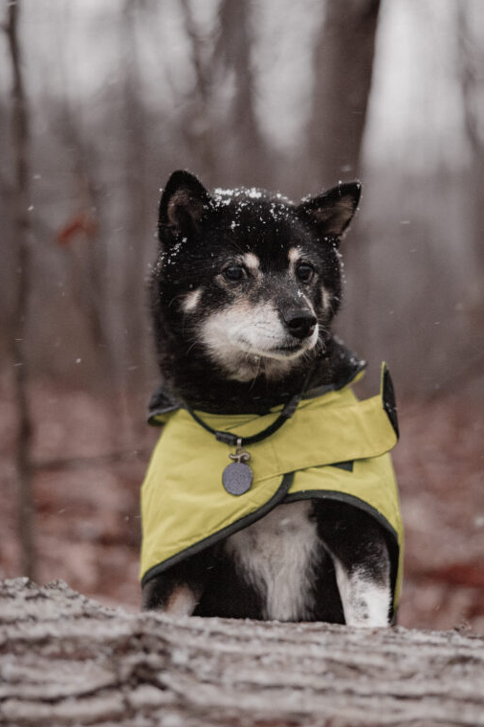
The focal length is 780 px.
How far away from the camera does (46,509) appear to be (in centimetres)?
712

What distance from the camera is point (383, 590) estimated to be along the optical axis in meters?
2.39

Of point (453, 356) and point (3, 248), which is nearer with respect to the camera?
point (453, 356)

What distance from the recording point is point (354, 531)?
8.05ft

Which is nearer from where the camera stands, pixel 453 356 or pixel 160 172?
pixel 160 172

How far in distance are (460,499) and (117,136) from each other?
6.21m

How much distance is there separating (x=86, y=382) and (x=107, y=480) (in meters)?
4.71

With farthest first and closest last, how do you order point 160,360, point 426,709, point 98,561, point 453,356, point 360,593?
point 453,356 > point 98,561 > point 160,360 > point 360,593 > point 426,709

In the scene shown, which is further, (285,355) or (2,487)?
(2,487)

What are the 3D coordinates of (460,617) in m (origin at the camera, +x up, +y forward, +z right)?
(-1.95, 5.86, 1.68)

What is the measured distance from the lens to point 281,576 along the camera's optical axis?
260 centimetres

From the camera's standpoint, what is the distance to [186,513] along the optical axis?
2.45m

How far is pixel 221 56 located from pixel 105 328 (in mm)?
2802

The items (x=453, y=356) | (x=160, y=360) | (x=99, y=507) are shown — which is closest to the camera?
(x=160, y=360)

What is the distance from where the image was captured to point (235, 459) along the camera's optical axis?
254 cm

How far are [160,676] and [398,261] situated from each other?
2746cm

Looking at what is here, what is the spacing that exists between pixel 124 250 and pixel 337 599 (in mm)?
7610

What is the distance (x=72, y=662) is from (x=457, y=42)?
1386cm

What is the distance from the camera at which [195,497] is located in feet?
8.15

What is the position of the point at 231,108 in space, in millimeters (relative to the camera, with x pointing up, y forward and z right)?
(2847, 8811, -110)

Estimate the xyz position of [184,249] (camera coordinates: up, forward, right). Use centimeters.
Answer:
(42, 292, -21)

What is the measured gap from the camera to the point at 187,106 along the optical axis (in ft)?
22.9

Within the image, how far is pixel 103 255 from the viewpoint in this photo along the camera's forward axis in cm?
739
